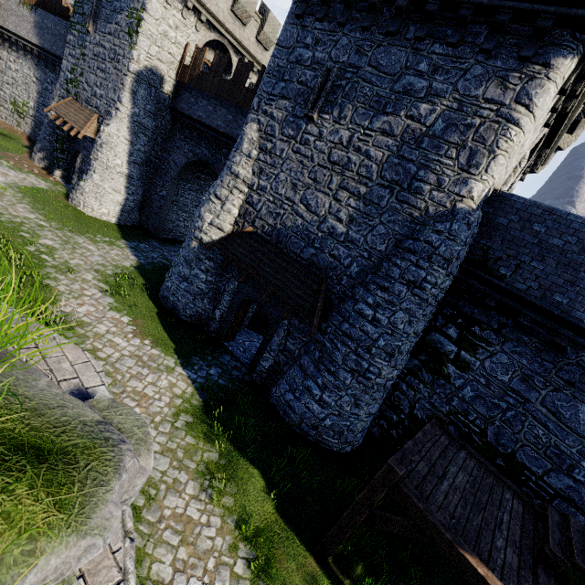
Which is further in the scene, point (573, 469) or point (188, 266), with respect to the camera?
point (188, 266)

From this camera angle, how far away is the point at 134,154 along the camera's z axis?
1914 centimetres

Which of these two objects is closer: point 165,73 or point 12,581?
point 12,581

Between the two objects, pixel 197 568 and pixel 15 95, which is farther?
pixel 15 95

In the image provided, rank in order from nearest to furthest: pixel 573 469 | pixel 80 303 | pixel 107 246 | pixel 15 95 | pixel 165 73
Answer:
1. pixel 573 469
2. pixel 80 303
3. pixel 107 246
4. pixel 165 73
5. pixel 15 95

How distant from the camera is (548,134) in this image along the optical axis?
11.7 m

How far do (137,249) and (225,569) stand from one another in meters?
16.9

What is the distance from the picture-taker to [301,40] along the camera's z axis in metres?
11.1

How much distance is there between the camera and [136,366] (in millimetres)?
10055

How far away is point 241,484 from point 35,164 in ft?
92.5

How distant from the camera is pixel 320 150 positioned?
1083 centimetres

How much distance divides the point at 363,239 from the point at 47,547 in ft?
32.5

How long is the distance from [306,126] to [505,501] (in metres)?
12.9

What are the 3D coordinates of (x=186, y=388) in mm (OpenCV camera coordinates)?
(-3686, 3366, 10211)

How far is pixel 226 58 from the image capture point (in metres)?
16.5

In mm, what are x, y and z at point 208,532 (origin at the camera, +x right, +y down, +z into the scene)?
(-1897, 5441, 6633)

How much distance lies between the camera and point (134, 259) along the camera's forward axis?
16.9 m

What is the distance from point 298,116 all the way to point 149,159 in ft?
46.0

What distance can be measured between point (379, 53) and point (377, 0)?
1.46 meters

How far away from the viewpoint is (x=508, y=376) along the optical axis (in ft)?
30.2

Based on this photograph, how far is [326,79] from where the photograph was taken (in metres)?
10.6

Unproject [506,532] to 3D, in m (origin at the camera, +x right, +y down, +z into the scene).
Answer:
(4.55, 5.09, 6.20)

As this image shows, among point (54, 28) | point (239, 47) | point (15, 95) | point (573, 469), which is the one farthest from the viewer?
point (15, 95)
